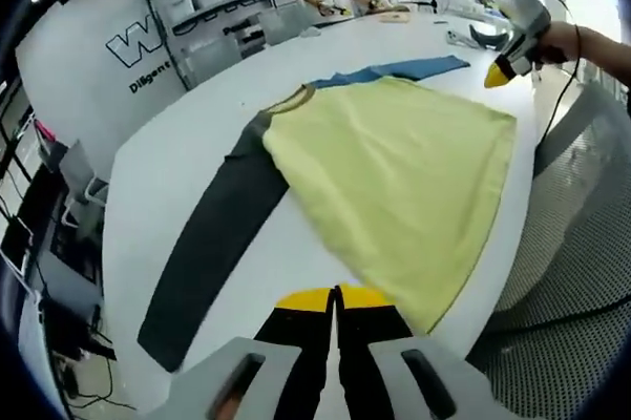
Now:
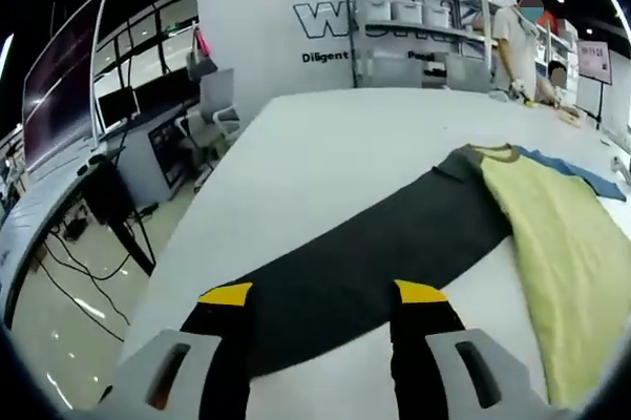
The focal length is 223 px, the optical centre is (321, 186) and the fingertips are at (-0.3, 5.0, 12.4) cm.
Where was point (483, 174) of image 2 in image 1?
[263, 138]
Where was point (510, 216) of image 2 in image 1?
[283, 167]
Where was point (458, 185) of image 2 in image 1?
[245, 160]
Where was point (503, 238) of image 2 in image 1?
[287, 188]
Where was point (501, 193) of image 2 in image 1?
[273, 148]
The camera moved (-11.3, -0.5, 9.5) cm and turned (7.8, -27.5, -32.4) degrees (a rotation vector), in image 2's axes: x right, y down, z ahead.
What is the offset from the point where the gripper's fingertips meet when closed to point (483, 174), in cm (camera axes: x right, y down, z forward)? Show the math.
In image 1: (263, 138)
Lens distortion: too large to triangulate
Depth by eye ≈ 24.3 cm
Right of the camera ≈ 21.9 cm
Down from the camera ≈ -1.5 cm
From the fingertips = (right, down, depth) - fingertips = (21.9, -1.5, 24.3) - (-0.3, 5.0, 12.4) = (22.2, -6.5, 11.9) cm
Between the fingers? no
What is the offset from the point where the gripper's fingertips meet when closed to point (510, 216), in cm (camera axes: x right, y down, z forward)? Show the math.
In image 1: (283, 167)
Lens distortion: too large to triangulate
Depth by eye ≈ 17.1 cm
Right of the camera ≈ 20.0 cm
Down from the camera ≈ 3.2 cm
From the fingertips = (right, down, depth) - fingertips = (20.0, 3.2, 17.1) - (-0.3, 5.0, 12.4) = (20.3, -1.8, 4.7) cm
Between the fingers? no
